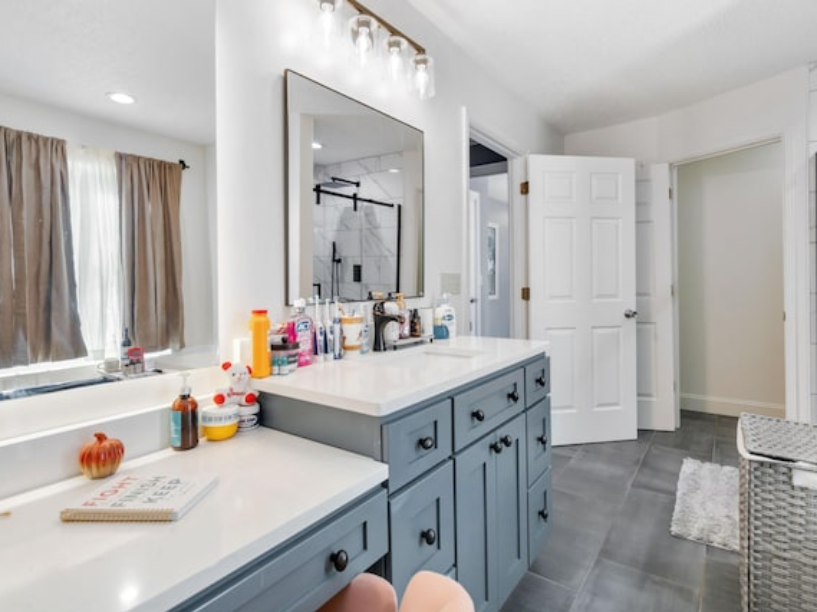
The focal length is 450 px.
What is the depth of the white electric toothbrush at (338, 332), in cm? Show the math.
Opposite edges: (337, 298), (338, 358)
True size parallel to the image plane ≈ 21.4 cm
Apparent size = √((338 - 337)² + (358 - 298)²) = 60 px
Depth = focal length · true size / apparent size = 450 · 21.4 / 60 = 160.5 cm
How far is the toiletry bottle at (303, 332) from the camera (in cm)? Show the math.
Opposite edges: (301, 298), (307, 365)
True size parallel to the image plane ≈ 21.4 cm
Apparent size = √((307 - 301)² + (365 - 298)²) = 67 px
Depth = focal length · true size / apparent size = 450 · 21.4 / 67 = 143.7 cm
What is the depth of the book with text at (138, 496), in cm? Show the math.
Opposite edges: (60, 519), (217, 479)
True size parallel to the image plane ≈ 28.1 cm
Apparent size = √((217 - 60)² + (519 - 479)²) = 162 px
Depth = focal length · true size / apparent size = 450 · 28.1 / 162 = 78.1 cm
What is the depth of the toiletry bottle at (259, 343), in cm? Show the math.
Opposite edges: (259, 309), (260, 378)
True size parallel to the image plane ≈ 19.7 cm
Apparent size = √((260 - 259)² + (378 - 309)²) = 69 px
Depth = focal length · true size / apparent size = 450 · 19.7 / 69 = 128.5 cm
